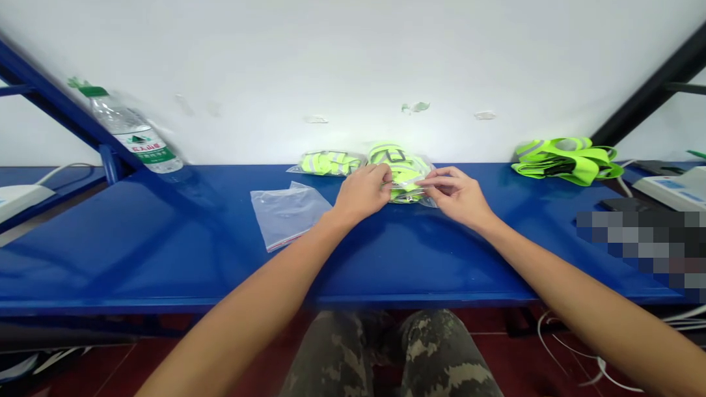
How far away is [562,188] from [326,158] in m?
0.569

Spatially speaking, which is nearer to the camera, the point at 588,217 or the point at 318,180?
the point at 588,217

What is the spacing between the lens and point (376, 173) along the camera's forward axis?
301mm

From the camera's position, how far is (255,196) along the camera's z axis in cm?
41.8

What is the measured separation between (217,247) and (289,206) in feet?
1.317

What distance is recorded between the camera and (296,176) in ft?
1.765

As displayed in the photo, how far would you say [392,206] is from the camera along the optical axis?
0.377 m

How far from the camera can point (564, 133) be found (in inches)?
17.47

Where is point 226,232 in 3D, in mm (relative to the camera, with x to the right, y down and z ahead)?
(-378, 134, 655)

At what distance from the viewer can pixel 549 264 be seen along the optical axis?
21.9cm

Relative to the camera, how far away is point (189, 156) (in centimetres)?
57.6

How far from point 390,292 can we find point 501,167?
1.671ft

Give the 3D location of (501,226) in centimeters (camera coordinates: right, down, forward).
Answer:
(19.5, 4.9, 25.6)

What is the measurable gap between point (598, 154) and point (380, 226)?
1.666 feet

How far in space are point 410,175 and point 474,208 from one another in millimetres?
123

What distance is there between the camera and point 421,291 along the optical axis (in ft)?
0.953

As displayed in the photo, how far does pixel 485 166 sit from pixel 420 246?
1.334 feet

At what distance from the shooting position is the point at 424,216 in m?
0.377

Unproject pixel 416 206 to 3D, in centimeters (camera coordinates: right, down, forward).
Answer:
(11.9, 1.9, 37.7)
